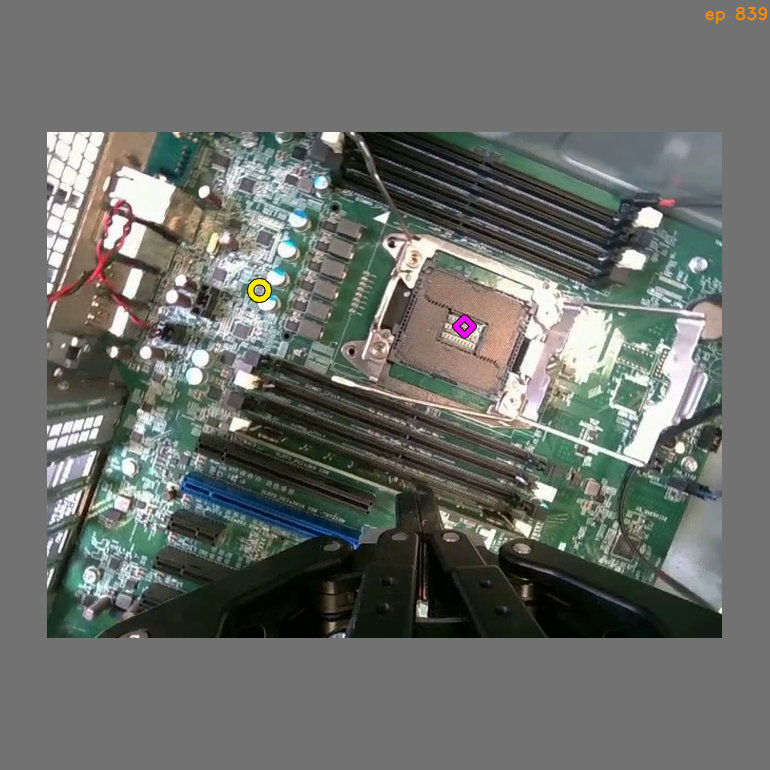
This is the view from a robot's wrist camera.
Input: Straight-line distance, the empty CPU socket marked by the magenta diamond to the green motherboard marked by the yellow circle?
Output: 10.2 cm
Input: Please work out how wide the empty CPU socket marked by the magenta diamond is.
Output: 5.7 cm
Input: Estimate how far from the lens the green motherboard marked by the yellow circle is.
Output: 20.2 cm
